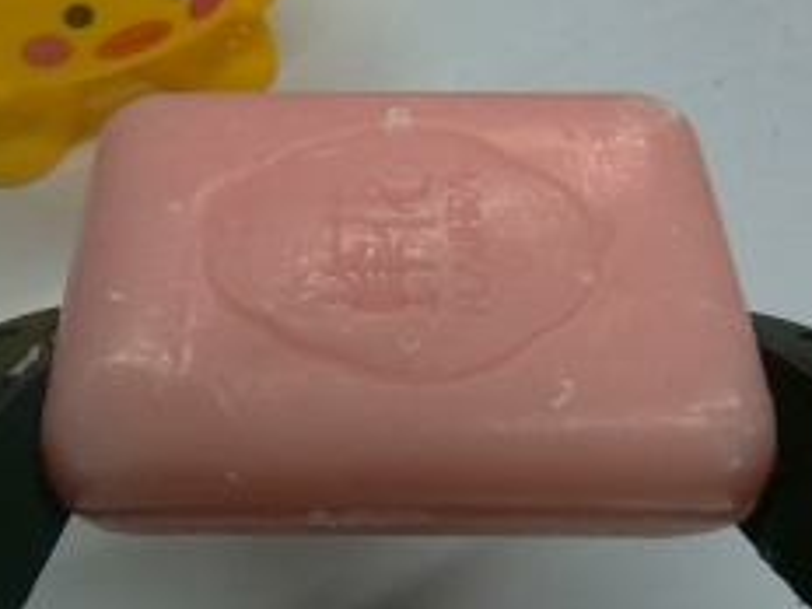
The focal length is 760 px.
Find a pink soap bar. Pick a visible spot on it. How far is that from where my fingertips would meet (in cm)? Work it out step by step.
Where the fingertips would meet: at (387, 355), depth ~ 11.4 cm
Pink soap bar: at (407, 334), depth ~ 7.7 cm
Ahead = object depth - fingertip depth = 7.7 - 11.4 = -3.7 cm
Right of the fingertips ~ -0.1 cm
Down from the fingertips ~ -0.5 cm
Distance = sqrt(ahead**2 + right**2 + down**2) = sqrt((-3.7)**2 + (-0.1)**2 + (-0.5)**2) = 3.7 cm
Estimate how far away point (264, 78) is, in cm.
20.3
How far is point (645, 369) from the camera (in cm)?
7.5
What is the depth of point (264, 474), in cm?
7.3
